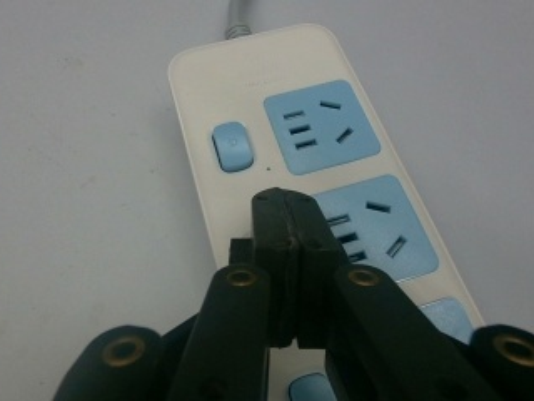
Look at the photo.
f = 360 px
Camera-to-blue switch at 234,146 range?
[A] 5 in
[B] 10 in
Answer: A
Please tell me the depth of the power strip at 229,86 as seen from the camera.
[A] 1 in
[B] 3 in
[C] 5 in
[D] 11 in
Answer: C
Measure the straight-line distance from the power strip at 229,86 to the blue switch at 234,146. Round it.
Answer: 1 in.
